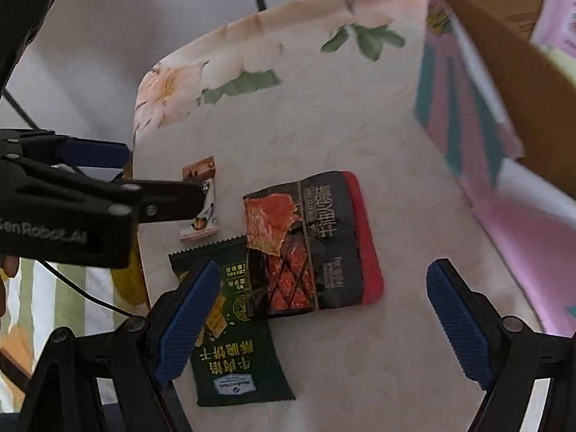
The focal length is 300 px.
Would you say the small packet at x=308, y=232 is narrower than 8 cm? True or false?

True

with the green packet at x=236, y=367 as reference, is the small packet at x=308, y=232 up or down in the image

Up

